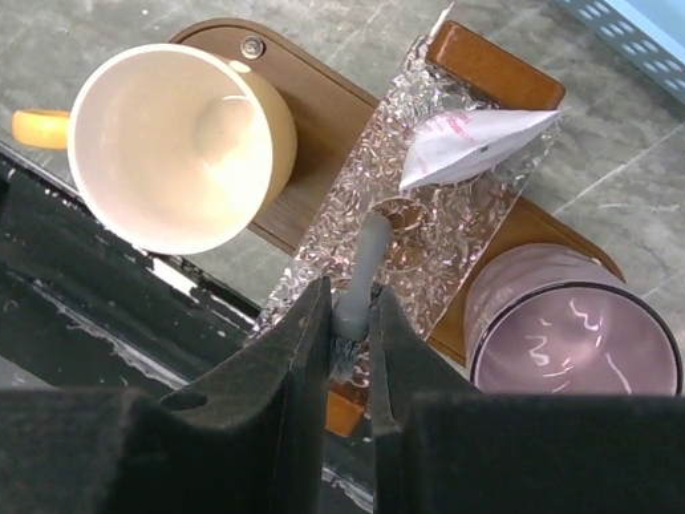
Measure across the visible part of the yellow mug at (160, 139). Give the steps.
True size ≈ 8.2 cm
Endpoints: (92, 210), (236, 61)
Apparent size = sqrt((236 - 92)^2 + (210 - 61)^2) = 207 px
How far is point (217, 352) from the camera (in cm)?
37.5
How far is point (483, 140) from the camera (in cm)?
15.9
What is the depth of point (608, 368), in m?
0.300
